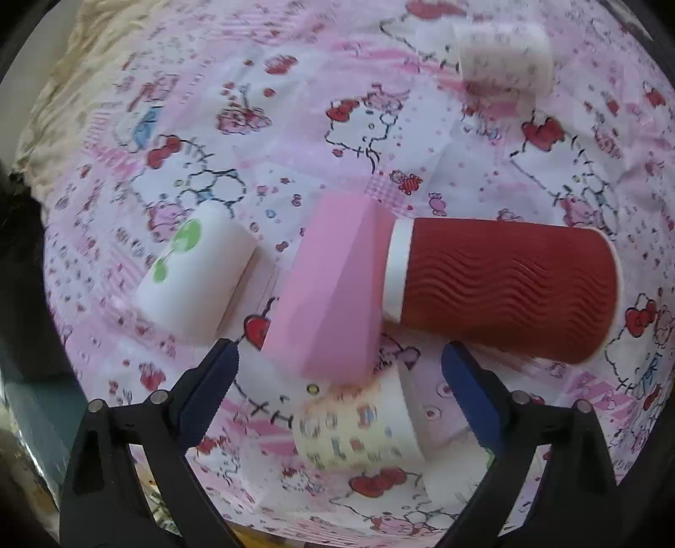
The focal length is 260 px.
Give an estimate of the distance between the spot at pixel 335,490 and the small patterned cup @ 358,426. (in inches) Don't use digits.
five inches
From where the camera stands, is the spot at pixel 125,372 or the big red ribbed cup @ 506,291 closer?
the big red ribbed cup @ 506,291
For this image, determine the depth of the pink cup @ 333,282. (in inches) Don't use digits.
five inches
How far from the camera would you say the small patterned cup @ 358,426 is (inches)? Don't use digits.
four inches
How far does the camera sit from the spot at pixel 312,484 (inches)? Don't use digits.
seven inches
